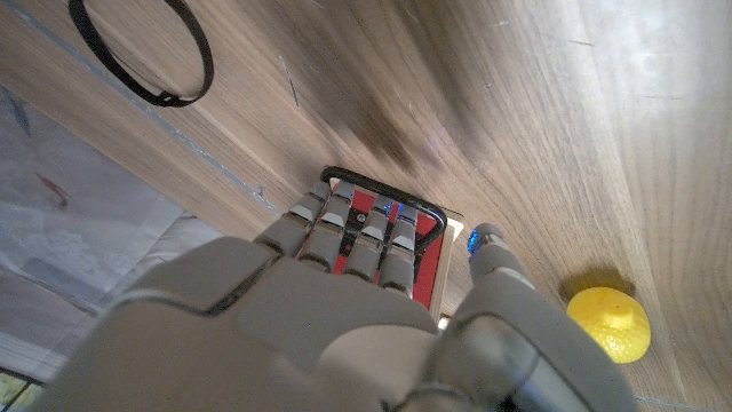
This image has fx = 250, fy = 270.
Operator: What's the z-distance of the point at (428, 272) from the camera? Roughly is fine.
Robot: About 22 cm.
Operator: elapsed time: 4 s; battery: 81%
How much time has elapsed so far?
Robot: 4 seconds
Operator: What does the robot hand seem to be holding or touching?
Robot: A red object with a black rim
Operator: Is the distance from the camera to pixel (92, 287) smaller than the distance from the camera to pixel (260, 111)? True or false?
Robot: False.
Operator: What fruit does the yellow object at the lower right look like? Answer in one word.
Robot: Lemon
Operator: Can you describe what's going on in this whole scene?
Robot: A grey robotic hand reaches over a wood-grain surface, with its fingers over a red object that has a black rim. A thin black loop lies at the upper left, and a yellow lemon-like object sits at the lower right. A greyish, crumpled-looking area is visible beyond the edge of the surface on the left.
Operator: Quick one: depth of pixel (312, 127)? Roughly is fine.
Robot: About 22 cm.
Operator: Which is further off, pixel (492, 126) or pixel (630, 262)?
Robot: Pixel (630, 262).
